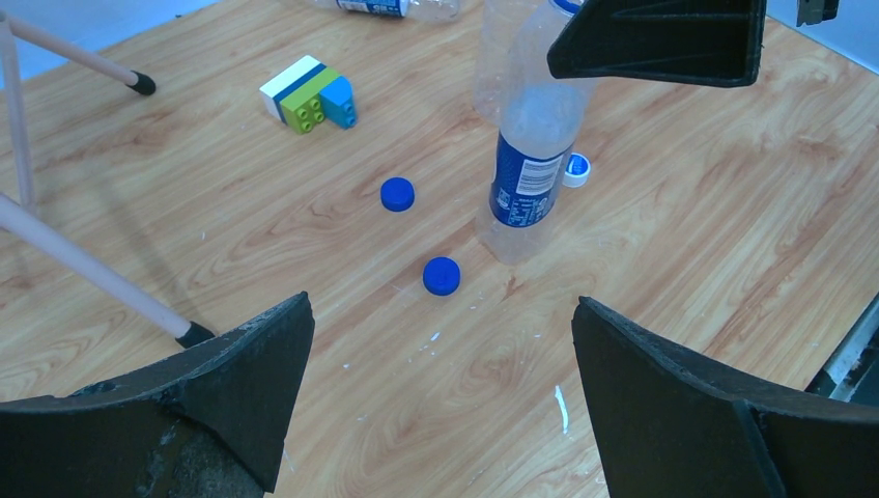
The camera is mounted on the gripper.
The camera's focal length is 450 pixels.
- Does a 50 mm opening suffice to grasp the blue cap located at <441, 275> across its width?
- yes
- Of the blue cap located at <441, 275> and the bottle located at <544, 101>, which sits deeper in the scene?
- the blue cap
